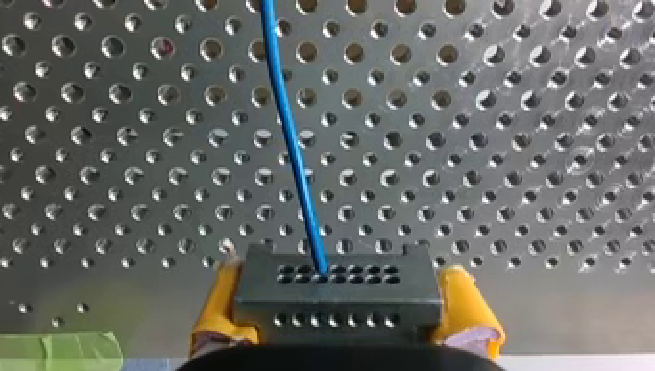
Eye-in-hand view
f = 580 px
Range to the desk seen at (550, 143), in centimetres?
27.1 cm
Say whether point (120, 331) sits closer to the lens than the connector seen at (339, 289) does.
nope
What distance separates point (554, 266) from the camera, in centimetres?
30.8 cm
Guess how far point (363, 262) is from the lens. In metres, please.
0.124 m
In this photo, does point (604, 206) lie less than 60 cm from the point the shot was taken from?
yep
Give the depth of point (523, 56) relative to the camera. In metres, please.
0.250 m
